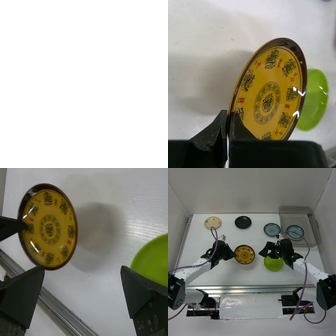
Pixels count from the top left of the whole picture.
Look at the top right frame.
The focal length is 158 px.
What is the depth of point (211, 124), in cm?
10.6
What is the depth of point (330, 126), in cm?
48.2
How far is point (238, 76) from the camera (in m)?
0.265
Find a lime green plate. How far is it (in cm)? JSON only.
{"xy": [314, 104], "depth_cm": 40.3}
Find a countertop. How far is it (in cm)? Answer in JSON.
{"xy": [168, 40], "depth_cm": 19.8}
